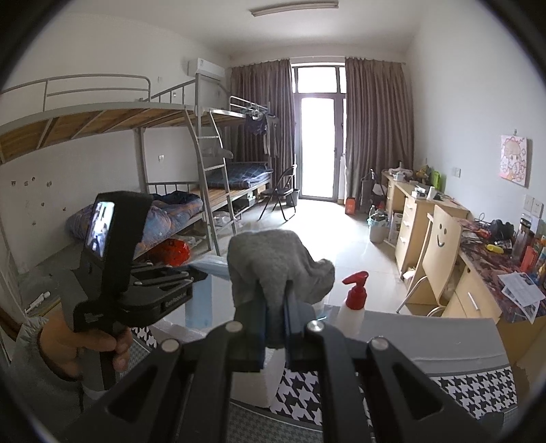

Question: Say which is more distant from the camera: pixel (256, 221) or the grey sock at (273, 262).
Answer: Pixel (256, 221).

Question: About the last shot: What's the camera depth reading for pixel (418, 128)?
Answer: 2.36m.

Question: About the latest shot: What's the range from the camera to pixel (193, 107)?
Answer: 1.53m.

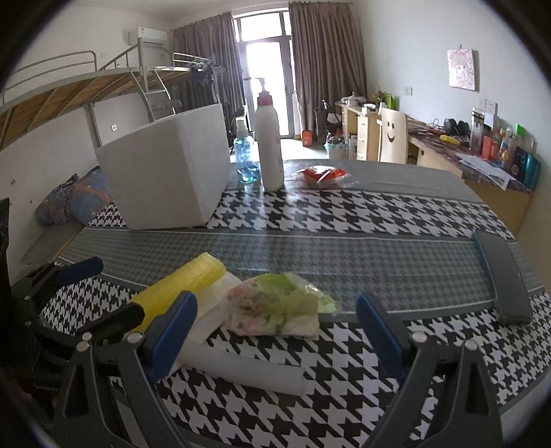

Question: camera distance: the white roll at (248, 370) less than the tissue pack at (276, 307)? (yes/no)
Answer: Yes.

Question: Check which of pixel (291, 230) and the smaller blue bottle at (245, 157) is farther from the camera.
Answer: The smaller blue bottle at (245, 157).

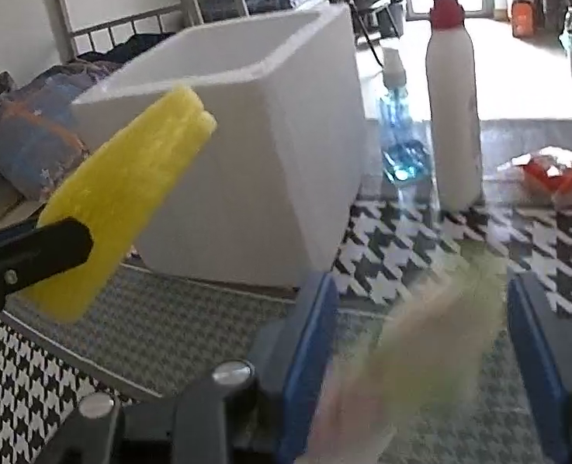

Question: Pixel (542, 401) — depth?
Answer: 0.07m.

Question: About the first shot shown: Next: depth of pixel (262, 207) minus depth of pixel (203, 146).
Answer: 1.56m.

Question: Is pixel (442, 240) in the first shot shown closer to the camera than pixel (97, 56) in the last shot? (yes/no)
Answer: Yes.

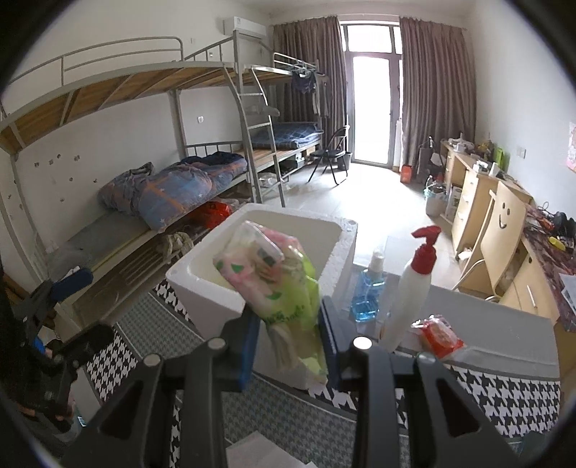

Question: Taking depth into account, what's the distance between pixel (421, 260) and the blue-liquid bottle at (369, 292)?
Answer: 0.10m.

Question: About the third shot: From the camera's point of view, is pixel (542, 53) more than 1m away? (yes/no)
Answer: Yes.

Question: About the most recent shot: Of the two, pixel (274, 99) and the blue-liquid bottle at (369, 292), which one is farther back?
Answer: Pixel (274, 99).

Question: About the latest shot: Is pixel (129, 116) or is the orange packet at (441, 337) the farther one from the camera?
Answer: Pixel (129, 116).

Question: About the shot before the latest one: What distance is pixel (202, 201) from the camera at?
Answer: 0.32m.

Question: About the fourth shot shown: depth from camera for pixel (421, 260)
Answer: 0.20m.

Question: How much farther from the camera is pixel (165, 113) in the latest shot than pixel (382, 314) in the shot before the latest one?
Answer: 1.51m.

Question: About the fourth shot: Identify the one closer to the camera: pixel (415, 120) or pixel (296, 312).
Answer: Pixel (296, 312).

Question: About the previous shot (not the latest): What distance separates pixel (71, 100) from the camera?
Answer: 1.35m.

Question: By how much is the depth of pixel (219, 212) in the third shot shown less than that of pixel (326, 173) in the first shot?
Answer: 3.30m.

